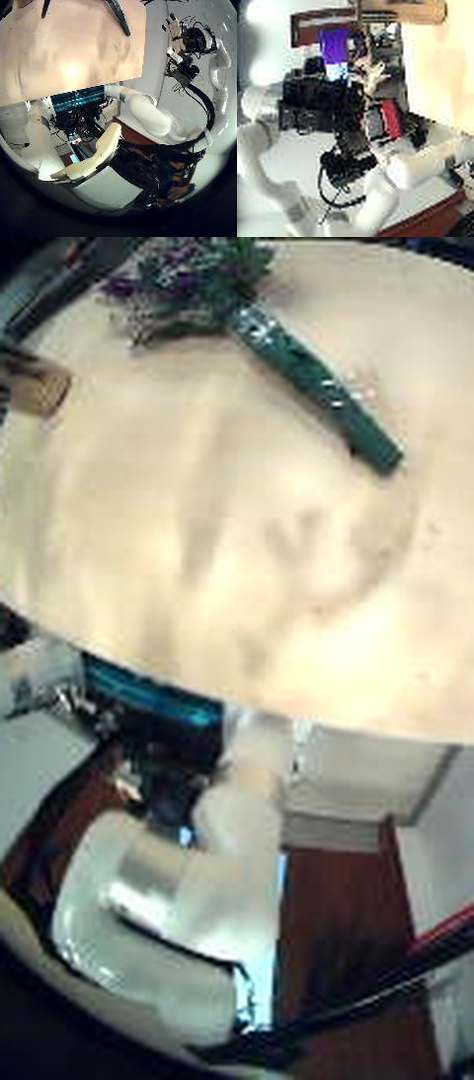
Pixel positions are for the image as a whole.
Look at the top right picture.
Q: So which is further, the surface at (458, 163) or the surface at (406, 36)?
A: The surface at (406, 36)
Q: hey which is further back, the surface at (354, 219) or the surface at (412, 221)
A: The surface at (412, 221)
Q: How far off is the surface at (470, 73) from whoever took this picture?
A: Approx. 365 mm
Q: Say which is nearer to the lens: the surface at (420, 59) or the surface at (406, 163).
A: The surface at (406, 163)
Q: Find the distance between the surface at (458, 163) and the surface at (354, 219).
A: Approx. 383 mm
Q: What's the as-the-crow-flies distance from the surface at (406, 163) to the surface at (406, 36)?
A: Approx. 637 mm
Q: How distant is the surface at (412, 221) from the surface at (470, 73)?
A: Approx. 1662 mm
